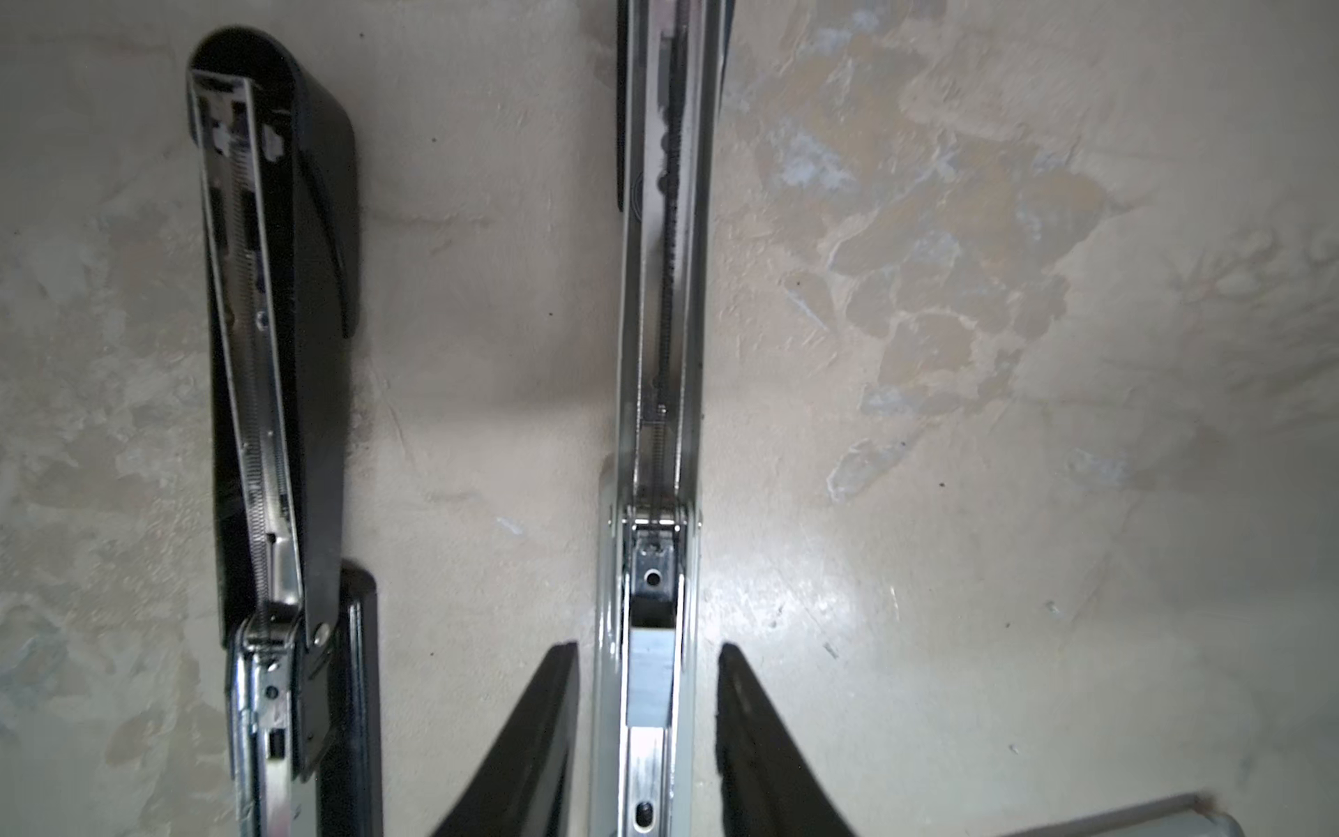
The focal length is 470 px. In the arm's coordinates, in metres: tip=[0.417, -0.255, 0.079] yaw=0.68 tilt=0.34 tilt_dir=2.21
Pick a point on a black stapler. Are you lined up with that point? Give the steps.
Black stapler: at (279, 376)
Where the gripper would land: (636, 588)
Offset right in the image ≈ -0.090 m
Offset up in the image ≈ 0.055 m
Image right, in the arm's axes = (cos(yaw), sin(yaw)) = (cos(0.68), sin(0.68)) = (0.778, 0.629)
Image up, in the arm's axes = (-sin(yaw), cos(yaw)) = (-0.629, 0.778)
Move = offset right × image right + offset up × image up = -0.090 × (0.778, 0.629) + 0.055 × (-0.629, 0.778) = (-0.105, -0.014) m
New position = tip + move = (0.417, -0.255) + (-0.105, -0.014) = (0.312, -0.269) m
Length of the move = √((-0.105)² + (-0.014)²) = 0.106 m
Lined up (within 0.02 m)? 0.106 ≥ 0.02, so no
